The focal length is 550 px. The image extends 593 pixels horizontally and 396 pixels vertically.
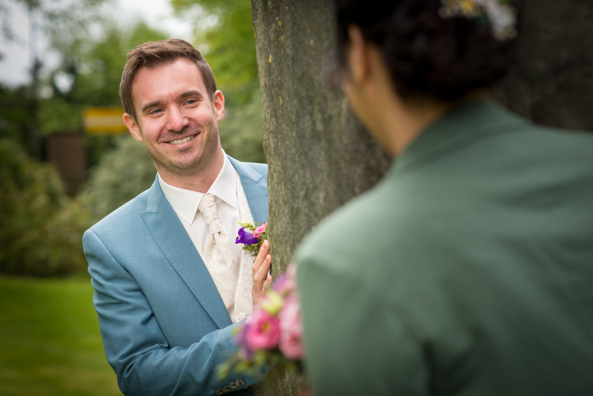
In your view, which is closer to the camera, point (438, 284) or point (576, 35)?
point (438, 284)

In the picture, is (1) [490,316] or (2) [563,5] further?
(2) [563,5]

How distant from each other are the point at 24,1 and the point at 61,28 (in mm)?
2285

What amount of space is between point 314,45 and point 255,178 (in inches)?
60.9

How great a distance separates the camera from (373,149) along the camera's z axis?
75.9 inches

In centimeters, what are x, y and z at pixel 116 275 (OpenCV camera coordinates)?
(-100, 43, 304)

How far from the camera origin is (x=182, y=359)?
2807mm

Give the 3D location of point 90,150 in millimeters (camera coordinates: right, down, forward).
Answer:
(-11609, -2679, 30922)

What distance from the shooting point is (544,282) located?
1112 mm

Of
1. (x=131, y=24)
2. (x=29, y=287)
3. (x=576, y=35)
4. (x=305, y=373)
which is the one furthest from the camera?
(x=131, y=24)

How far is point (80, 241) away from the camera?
15281mm

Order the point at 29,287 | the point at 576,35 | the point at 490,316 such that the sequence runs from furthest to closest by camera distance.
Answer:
the point at 29,287
the point at 576,35
the point at 490,316

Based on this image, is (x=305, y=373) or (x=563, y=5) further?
(x=305, y=373)

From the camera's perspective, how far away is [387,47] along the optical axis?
1179 mm

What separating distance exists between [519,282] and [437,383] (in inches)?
10.3

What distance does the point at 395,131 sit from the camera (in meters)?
1.28

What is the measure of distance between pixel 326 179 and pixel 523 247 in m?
1.08

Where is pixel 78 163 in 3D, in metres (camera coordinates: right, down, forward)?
(-10.63, -1.67, 26.67)

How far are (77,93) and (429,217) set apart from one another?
1297 inches

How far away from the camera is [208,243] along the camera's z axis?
10.4ft

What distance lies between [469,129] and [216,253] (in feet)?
7.15

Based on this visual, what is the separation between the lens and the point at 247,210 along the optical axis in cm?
341

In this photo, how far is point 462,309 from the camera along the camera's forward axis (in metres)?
1.07
